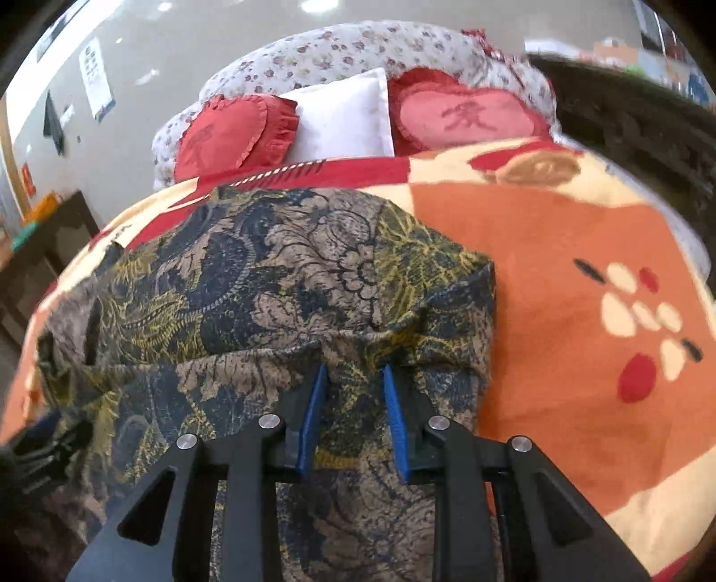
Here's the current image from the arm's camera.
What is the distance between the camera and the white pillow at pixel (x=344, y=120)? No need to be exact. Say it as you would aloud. five hundred fourteen millimetres
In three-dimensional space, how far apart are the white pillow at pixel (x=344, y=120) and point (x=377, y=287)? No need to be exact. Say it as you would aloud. five hundred forty-five millimetres
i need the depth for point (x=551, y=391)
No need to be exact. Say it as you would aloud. one hundred four millimetres
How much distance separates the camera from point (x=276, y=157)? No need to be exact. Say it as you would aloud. four hundred seventy-three millimetres
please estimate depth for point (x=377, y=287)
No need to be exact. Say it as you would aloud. one hundred thirty-five millimetres
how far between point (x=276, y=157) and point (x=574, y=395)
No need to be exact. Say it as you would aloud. five hundred sixty-five millimetres
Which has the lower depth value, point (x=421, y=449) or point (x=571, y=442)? point (x=421, y=449)
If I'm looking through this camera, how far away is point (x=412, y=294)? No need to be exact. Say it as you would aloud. one hundred thirty millimetres
